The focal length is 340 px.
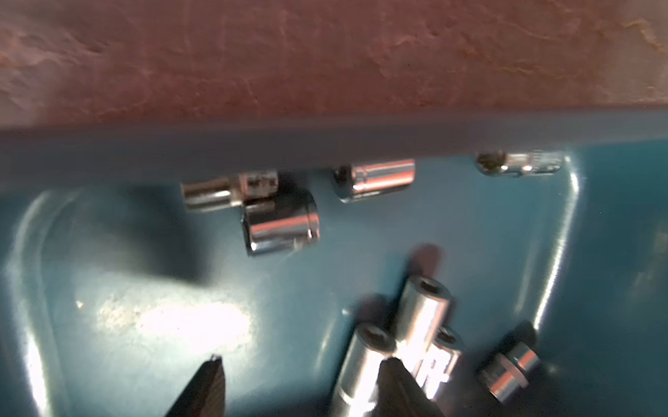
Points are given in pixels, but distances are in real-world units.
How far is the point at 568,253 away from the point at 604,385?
0.06 metres

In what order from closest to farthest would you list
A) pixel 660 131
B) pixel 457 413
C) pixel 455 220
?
pixel 660 131 < pixel 455 220 < pixel 457 413

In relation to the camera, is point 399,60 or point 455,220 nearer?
point 399,60

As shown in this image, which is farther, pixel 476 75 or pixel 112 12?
pixel 476 75

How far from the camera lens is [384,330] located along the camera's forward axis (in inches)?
6.00

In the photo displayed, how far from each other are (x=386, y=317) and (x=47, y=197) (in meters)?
0.12

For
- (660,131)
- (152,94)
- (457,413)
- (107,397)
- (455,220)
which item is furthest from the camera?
(457,413)

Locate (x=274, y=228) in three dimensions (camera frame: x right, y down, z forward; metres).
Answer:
(-0.017, 0.005, 0.097)

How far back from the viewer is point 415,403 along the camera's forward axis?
0.08 metres

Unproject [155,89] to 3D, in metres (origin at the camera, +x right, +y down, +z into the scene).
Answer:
(-0.048, -0.030, 0.086)

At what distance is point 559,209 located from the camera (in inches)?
6.67

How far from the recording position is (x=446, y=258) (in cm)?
15.2

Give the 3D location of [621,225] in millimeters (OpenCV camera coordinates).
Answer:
(120, 6, 159)

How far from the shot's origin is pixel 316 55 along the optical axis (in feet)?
0.33

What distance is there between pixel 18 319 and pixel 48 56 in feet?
0.22

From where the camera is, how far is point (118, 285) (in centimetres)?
9.9

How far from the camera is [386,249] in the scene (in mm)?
137

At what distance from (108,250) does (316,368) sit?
91mm

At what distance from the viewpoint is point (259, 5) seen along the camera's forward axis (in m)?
0.09

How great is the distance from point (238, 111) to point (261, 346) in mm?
81

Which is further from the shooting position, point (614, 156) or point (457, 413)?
point (457, 413)

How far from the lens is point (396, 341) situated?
0.14m

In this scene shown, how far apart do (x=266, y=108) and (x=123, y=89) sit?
38 millimetres
